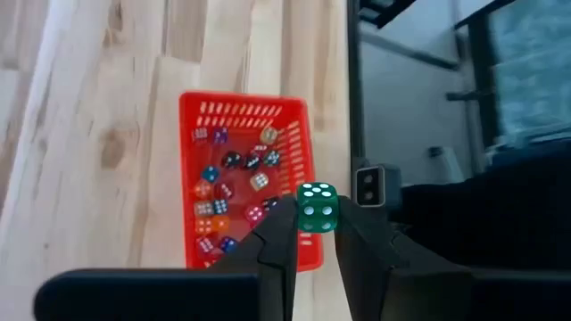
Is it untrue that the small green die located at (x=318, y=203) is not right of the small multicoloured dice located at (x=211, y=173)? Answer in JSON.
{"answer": "yes"}
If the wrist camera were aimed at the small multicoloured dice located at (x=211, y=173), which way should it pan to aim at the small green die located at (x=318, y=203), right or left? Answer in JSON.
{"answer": "right"}
